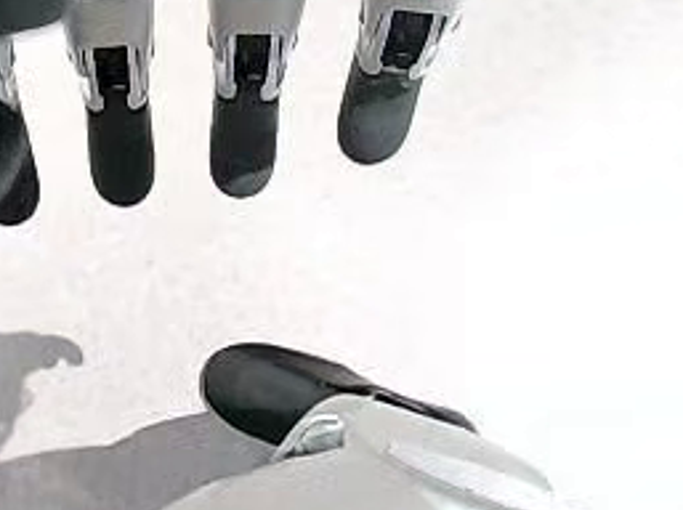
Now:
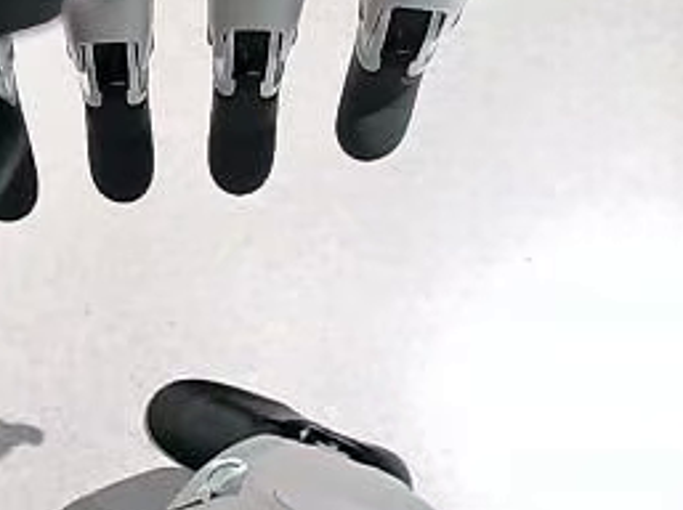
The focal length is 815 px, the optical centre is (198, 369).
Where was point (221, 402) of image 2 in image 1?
[280, 366]
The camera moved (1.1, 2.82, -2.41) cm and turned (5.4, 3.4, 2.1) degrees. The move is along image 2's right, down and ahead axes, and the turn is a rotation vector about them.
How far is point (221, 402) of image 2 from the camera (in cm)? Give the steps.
Same point in image 1: (280, 366)
Lens distortion: small
With the camera's turn undone = (280, 366) rotated by (-5.4, -3.4, -2.1) degrees = (233, 441)
Shift in y = 441 - 402 = 39 px
Pixels from centre = 441 - 369 = 72 px
Depth = (focal length * move down - pixels from centre * move ahead) / shift = (815 * 2.82 - 72 * (-2.41)) / 39 = (2298.3 - (-173.52)) / 39 = 2471.82 / 39 = 63.4 cm
